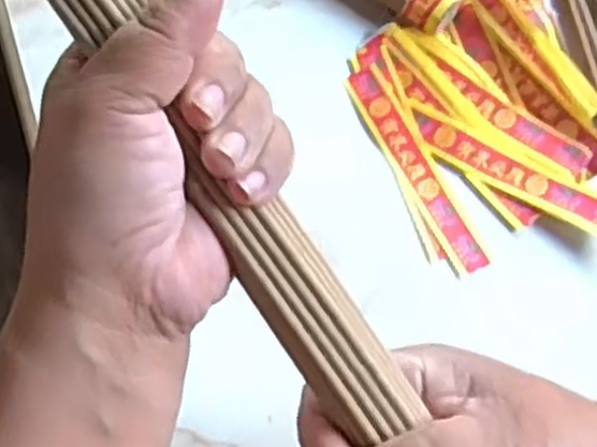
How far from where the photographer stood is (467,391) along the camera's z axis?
285mm

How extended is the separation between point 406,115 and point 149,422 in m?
0.246

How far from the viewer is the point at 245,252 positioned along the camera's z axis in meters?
0.256

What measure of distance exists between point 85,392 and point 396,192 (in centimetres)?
23.6

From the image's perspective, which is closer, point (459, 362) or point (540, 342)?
point (459, 362)

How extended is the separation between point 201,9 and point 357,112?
231 mm

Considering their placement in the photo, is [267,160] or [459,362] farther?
[459,362]

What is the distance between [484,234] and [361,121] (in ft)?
0.274

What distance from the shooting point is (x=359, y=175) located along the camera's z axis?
0.447 meters

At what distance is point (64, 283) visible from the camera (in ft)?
0.772

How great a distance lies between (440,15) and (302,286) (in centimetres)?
25.7

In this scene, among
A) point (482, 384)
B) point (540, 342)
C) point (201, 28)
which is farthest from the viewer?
point (540, 342)

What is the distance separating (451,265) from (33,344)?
23.9cm

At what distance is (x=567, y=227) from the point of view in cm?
43.5

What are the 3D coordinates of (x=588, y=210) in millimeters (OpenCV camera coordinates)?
(138, -8, 435)

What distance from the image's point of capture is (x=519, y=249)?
43.4 cm

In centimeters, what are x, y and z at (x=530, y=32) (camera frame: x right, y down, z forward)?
(12.4, -10.4, 46.8)

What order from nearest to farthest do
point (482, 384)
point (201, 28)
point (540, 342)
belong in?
point (201, 28) < point (482, 384) < point (540, 342)

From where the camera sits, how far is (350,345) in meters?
0.265

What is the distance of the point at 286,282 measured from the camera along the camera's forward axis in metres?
0.260

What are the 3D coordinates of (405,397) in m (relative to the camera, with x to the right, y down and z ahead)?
(0.031, 0.051, 0.270)

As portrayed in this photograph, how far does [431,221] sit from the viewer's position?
17.08 inches
